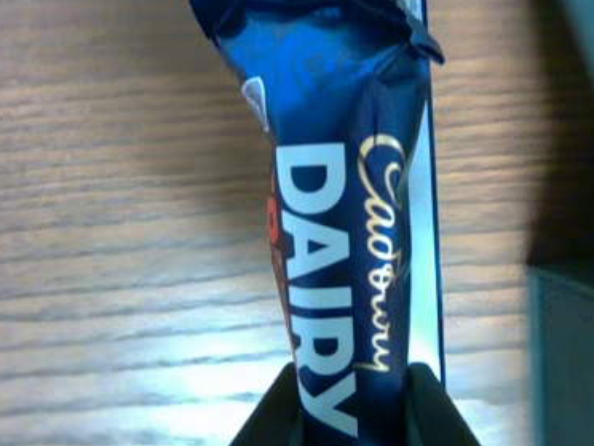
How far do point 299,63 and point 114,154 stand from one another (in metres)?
0.126

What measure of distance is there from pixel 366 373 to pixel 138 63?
5.60 inches

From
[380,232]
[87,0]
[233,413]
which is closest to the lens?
[380,232]

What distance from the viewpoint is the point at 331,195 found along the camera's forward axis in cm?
7.0

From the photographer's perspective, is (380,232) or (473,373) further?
(473,373)

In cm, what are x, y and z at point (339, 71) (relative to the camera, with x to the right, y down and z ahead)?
(0.6, -2.1, 7.0)

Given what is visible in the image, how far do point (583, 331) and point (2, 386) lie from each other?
0.649ft

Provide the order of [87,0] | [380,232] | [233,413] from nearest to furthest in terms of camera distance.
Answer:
1. [380,232]
2. [87,0]
3. [233,413]

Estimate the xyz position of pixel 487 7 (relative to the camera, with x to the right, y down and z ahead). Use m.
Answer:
(0.071, -0.080, 0.183)

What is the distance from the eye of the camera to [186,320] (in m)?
0.189

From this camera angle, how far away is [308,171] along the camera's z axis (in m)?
0.070

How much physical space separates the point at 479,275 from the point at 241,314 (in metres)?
0.091

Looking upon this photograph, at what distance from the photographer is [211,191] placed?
7.25 inches

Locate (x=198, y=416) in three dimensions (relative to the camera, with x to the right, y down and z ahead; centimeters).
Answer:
(-3.5, 7.0, 19.4)

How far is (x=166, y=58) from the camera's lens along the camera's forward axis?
0.178m

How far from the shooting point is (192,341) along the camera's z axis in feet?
0.624

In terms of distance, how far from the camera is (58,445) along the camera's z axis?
19.1 centimetres

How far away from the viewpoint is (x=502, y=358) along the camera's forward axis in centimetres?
20.1

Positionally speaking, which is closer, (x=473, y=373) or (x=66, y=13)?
(x=66, y=13)

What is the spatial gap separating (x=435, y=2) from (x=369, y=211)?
0.142 m

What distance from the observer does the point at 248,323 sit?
0.626 ft

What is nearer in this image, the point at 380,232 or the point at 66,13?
the point at 380,232

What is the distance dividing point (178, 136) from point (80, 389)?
0.308ft
